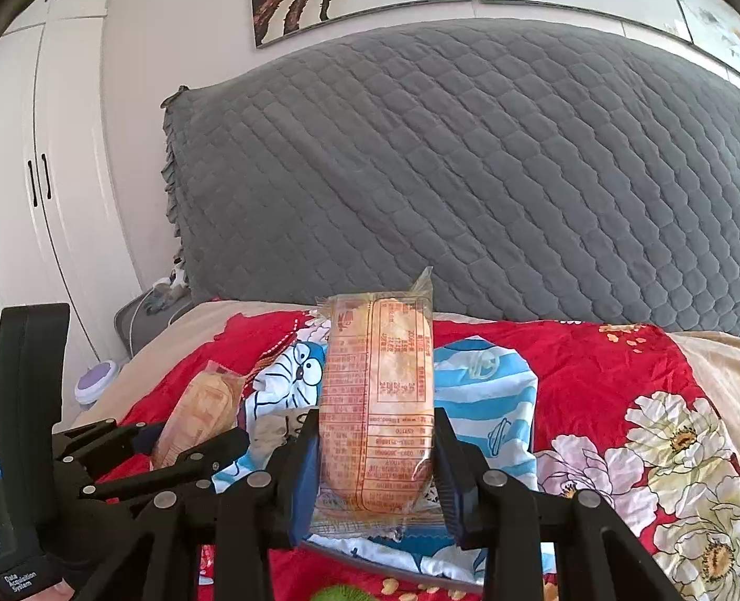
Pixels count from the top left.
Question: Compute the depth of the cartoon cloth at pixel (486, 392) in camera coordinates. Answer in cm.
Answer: 30.6 cm

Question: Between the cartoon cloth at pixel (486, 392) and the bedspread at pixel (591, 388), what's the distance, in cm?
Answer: 13.7 cm

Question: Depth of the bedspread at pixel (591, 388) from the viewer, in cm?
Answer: 29.9 cm

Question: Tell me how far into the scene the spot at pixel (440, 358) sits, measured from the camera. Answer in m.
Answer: 0.360 m

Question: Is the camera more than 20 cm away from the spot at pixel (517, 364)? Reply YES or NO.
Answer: YES

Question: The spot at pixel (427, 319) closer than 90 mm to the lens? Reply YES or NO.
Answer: NO

